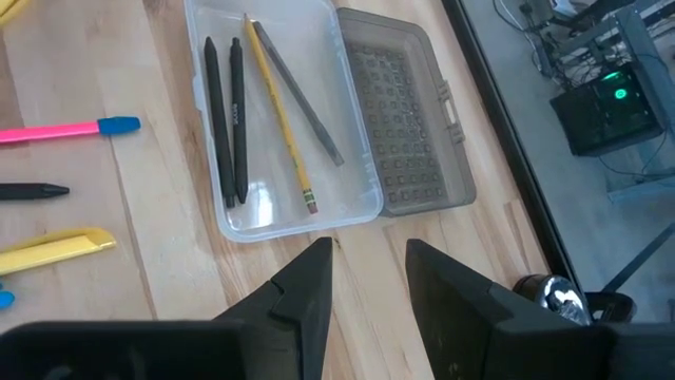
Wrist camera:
If this photo were printed on thin paper and viewed through the back against a light, would the pink marker @ (113, 126) appear to the left or right of the yellow pencil @ (308, 193)?
Answer: right
To slide the pink marker @ (113, 126) horizontally in the image until it touches the yellow pencil @ (308, 193), which way does the pink marker @ (113, 126) move, left or right?
Answer: right
